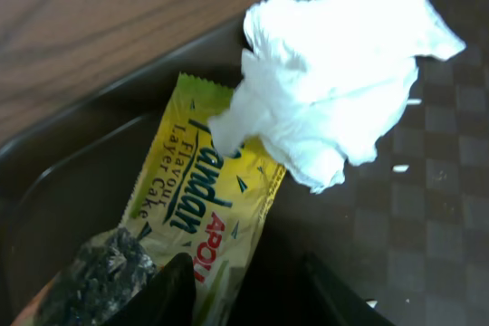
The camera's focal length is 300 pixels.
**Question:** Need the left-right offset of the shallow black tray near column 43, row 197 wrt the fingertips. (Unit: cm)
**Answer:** 8.6 to the left

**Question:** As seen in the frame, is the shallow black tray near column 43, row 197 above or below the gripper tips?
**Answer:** above

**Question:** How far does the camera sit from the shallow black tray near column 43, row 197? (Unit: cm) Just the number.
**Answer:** 12.4

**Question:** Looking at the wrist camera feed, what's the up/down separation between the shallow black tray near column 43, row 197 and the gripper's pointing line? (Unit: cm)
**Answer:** 0.4 up

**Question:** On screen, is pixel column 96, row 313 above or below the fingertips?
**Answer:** below

